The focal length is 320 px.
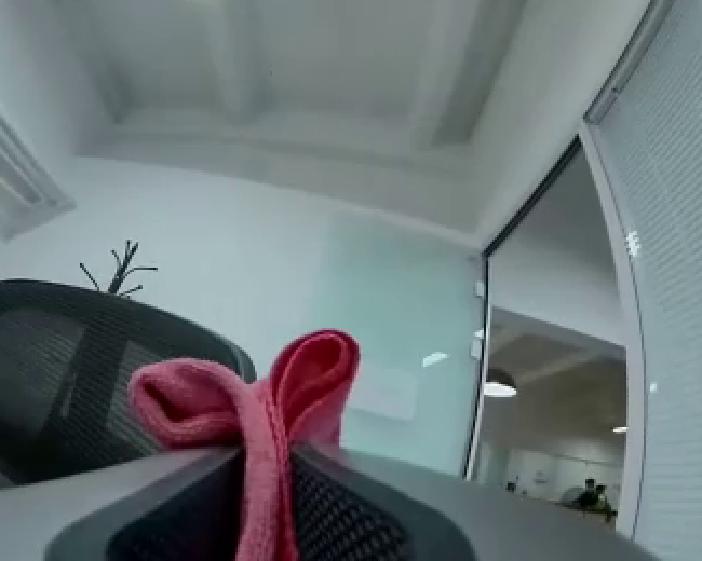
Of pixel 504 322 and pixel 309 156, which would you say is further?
pixel 309 156

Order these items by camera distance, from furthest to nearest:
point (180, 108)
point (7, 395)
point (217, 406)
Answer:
1. point (180, 108)
2. point (7, 395)
3. point (217, 406)

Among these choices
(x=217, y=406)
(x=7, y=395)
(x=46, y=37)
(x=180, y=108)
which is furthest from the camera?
(x=180, y=108)

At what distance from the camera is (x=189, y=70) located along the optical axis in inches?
84.40

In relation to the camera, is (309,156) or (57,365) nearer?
(57,365)

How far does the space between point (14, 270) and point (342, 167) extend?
2.470 m

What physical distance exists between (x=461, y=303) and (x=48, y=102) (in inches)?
124.18

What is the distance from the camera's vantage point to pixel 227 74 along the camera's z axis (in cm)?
203.5

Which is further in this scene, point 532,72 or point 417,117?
point 417,117

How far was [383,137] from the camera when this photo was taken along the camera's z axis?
2482 mm

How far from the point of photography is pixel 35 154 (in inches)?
55.45

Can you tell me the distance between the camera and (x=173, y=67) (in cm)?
211.2

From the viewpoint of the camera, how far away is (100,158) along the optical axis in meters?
2.025

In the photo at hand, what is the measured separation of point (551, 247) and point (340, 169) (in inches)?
55.81

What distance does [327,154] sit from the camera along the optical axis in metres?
2.331

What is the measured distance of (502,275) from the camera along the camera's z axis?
5.853 feet

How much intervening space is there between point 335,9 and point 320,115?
0.841 m

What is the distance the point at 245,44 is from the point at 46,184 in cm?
175.7

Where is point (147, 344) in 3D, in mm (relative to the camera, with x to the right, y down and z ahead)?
(-137, 45, 192)

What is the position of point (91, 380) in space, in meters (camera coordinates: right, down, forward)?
(-0.189, 0.077, 0.187)

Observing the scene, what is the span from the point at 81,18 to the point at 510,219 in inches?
129.75

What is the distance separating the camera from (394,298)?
5.602 feet

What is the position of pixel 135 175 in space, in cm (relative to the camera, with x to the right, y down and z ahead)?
(-152.6, -78.7, 196.2)
